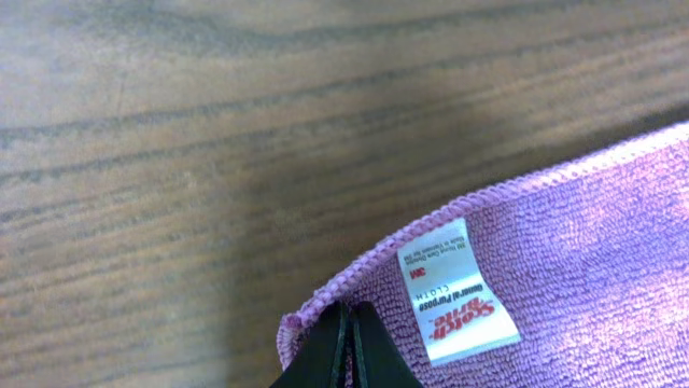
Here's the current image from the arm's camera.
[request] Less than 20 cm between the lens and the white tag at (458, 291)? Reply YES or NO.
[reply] YES
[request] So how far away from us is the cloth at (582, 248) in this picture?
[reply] 9.6 cm
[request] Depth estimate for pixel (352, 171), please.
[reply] 10.5 cm
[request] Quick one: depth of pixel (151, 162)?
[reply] 10.9 cm
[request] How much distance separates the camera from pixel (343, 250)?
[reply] 10.2 cm
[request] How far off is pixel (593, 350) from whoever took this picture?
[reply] 9.5 cm
